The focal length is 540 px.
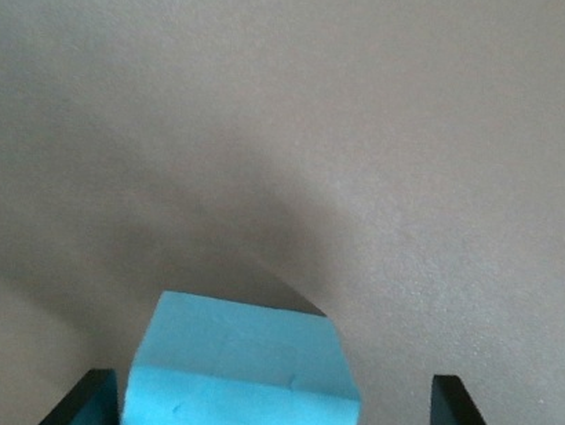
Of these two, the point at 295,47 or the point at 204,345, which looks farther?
the point at 295,47

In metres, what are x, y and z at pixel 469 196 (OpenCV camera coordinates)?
(0.070, -0.006, 0.198)

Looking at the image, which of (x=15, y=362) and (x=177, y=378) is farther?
(x=15, y=362)

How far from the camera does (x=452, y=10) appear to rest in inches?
7.28

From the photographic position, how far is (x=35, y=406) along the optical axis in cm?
19.8

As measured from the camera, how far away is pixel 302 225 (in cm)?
19.5

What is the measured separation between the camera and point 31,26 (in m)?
0.17

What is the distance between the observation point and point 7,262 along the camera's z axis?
18.8 centimetres

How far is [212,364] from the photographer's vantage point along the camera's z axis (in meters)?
0.15

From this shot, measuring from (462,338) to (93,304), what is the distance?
0.14m

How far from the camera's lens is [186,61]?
0.594 feet

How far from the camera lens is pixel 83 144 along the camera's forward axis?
183 millimetres

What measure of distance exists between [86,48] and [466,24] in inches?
5.18

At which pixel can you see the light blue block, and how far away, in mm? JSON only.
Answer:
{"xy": [237, 421], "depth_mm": 142}

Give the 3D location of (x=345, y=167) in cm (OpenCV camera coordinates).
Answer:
(2.3, -1.6, 19.2)

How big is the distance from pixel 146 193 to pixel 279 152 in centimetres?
4.8

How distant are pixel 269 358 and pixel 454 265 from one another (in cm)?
8.6

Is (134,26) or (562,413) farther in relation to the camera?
(562,413)
